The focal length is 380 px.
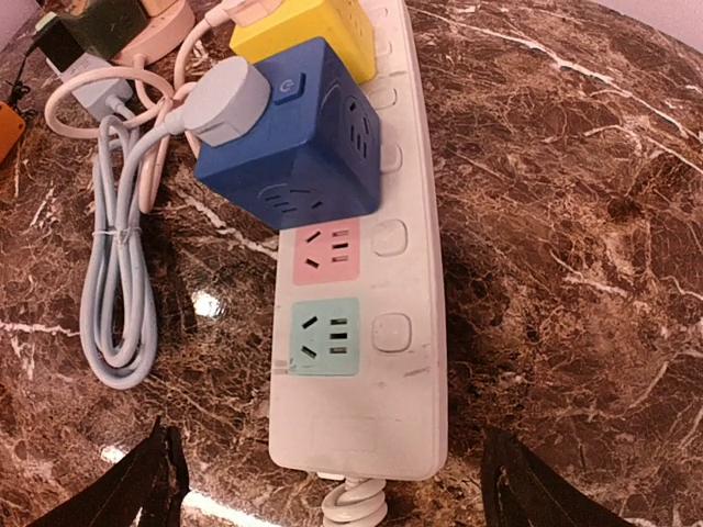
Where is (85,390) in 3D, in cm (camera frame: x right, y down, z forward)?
(-17.0, 8.4, 20.0)

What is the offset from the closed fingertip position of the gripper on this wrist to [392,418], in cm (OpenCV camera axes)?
(2.0, 0.9, 4.5)

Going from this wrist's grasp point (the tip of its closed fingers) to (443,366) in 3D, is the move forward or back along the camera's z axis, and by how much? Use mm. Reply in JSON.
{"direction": "forward", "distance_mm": 50}

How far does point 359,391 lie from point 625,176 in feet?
0.78

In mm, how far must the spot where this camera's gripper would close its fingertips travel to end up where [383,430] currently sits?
50

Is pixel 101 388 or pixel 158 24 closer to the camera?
pixel 101 388

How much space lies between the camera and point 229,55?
28.0cm

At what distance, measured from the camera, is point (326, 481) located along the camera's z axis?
175mm

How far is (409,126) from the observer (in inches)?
6.86

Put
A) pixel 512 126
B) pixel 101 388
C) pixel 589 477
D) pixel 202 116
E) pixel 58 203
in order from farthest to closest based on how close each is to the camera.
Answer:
pixel 58 203
pixel 512 126
pixel 101 388
pixel 589 477
pixel 202 116

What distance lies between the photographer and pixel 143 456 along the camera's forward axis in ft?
0.24

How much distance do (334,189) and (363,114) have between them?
4.0 centimetres

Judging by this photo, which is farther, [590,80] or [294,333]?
[590,80]

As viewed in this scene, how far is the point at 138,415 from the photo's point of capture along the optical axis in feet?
0.63

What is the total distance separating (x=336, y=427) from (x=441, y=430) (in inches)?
1.69

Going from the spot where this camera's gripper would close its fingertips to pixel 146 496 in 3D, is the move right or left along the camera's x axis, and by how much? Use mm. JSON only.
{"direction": "left", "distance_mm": 44}

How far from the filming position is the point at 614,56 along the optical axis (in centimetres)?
25.2

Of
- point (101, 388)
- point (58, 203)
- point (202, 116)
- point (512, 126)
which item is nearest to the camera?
point (202, 116)

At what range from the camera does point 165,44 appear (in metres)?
0.28

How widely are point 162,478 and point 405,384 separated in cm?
9.6

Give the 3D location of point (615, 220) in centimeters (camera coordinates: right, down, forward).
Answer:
(18.2, -2.9, 20.4)

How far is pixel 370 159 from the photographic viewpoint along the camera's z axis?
0.16 m

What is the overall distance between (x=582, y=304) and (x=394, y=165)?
0.452ft

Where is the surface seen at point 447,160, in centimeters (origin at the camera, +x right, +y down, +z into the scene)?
(6.8, -6.6, 22.7)

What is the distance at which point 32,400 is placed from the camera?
0.20m

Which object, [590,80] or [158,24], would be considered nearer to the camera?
[590,80]

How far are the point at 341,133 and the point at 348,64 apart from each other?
0.07 metres
